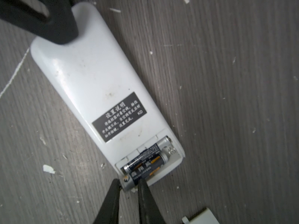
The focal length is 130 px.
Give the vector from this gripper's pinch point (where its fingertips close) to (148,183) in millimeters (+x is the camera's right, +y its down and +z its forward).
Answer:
(14, 4, 11)

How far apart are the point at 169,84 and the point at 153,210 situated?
3.34 inches

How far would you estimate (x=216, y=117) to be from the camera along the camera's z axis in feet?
0.398

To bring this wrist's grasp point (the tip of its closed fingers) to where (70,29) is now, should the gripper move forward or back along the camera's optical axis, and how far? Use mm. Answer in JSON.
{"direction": "back", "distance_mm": 23}

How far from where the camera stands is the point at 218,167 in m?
0.126

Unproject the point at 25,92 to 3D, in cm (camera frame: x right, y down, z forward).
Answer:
(-10.3, -1.5, 9.0)

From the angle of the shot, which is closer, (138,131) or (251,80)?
(138,131)

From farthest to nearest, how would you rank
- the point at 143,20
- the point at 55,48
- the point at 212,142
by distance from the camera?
1. the point at 212,142
2. the point at 143,20
3. the point at 55,48

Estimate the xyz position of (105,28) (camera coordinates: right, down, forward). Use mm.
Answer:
(-31, -54, 83)

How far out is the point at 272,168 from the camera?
13.6cm

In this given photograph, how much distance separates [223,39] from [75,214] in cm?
19.5

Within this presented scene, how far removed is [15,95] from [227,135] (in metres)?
0.186

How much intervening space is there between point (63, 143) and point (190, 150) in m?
0.112

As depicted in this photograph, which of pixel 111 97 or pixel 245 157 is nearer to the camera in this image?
pixel 111 97

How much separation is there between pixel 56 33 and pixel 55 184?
4.52 inches

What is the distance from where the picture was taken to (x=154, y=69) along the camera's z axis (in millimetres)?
108

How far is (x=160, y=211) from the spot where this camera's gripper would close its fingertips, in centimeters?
3.6

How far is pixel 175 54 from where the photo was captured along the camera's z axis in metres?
0.110

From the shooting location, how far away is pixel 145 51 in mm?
105

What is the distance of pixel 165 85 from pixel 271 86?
93 millimetres

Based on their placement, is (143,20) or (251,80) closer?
(143,20)

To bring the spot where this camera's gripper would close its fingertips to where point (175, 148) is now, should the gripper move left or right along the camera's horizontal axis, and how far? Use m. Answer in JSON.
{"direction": "right", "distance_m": 0.036}

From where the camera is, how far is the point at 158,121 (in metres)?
0.098

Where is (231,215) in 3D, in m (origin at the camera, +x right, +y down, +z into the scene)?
(0.078, 0.094, 0.134)

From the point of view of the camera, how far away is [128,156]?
93 mm

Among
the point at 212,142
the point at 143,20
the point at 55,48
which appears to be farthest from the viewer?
the point at 212,142

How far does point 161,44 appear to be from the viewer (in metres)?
0.107
